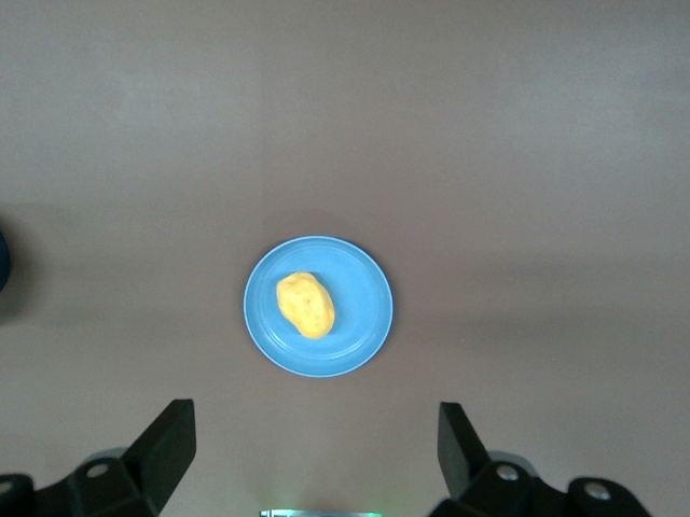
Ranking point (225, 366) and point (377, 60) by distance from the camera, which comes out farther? I'd go with point (225, 366).
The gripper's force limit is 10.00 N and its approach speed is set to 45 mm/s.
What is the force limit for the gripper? 10.00 N
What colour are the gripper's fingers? Black
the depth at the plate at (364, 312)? Its depth is about 56.8 cm.
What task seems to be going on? The gripper seems to be either about to pick up the lumpy yellow object or to have just put it on the plate.
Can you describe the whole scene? A round blue plate with a lumpy yellow object on it sits on a plain greyish surface. Two black gripper fingers reach in from the bottom corners, and part of a dark object shows at the left edge. A thin, shiny strip is also visible at the bottom edge.
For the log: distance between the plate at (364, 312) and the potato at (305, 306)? It comes to 9.2 cm.
